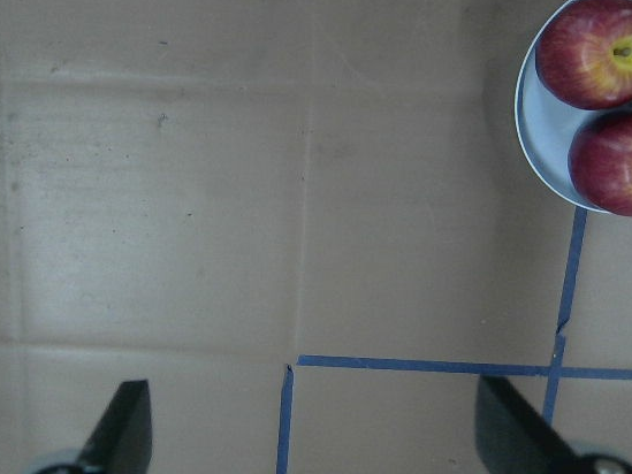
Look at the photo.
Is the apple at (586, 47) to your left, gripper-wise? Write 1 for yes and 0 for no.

0

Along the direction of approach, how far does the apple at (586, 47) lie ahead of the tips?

21.1 centimeters

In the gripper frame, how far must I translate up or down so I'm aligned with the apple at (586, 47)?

up by 13.8 centimeters

